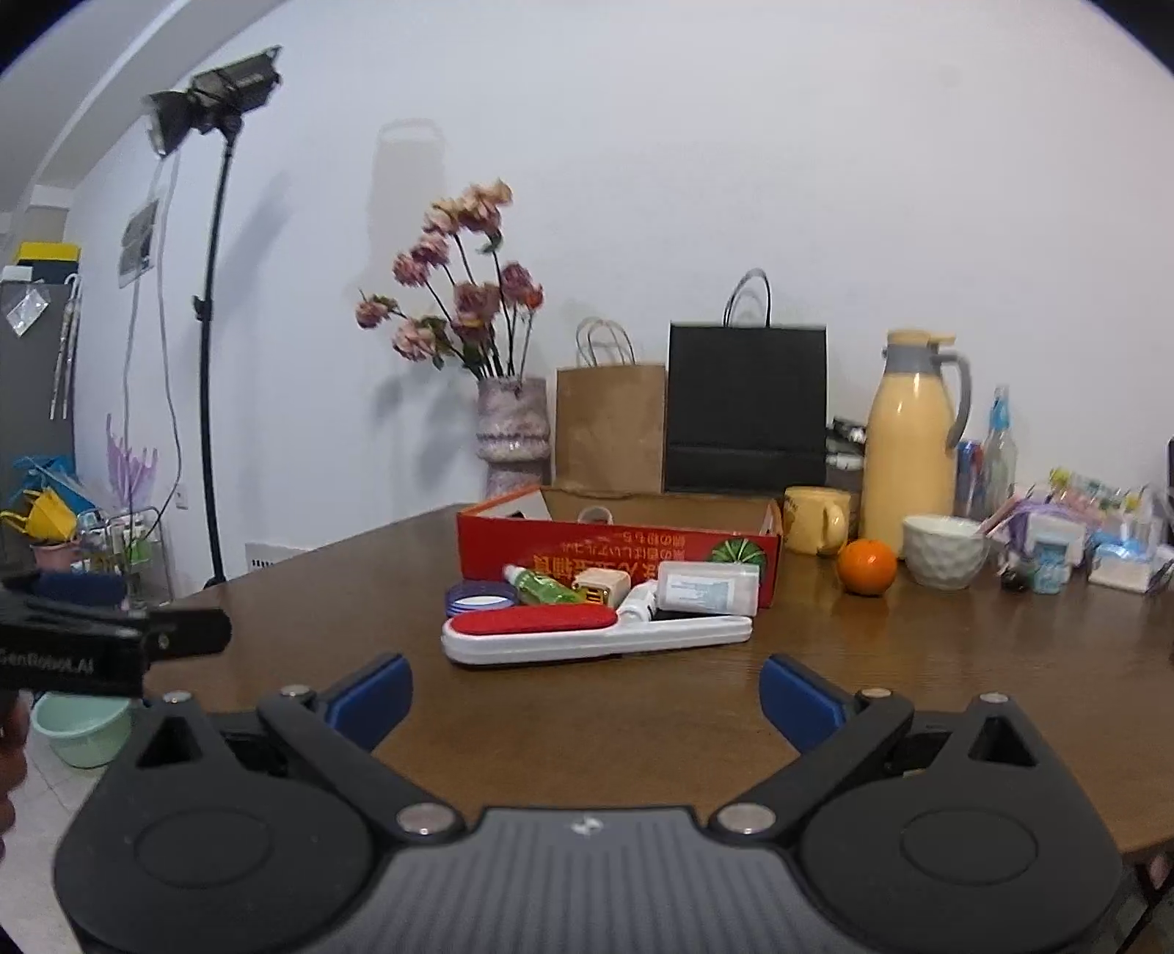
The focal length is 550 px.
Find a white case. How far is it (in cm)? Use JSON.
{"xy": [707, 586], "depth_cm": 43.6}
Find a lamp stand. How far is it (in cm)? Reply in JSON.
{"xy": [205, 355], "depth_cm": 85.8}
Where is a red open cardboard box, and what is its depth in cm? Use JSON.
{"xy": [624, 546], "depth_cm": 52.2}
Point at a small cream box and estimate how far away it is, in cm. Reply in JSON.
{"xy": [604, 584], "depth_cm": 47.1}
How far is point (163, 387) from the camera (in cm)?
141.6
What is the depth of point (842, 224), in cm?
78.8
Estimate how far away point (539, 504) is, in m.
0.762
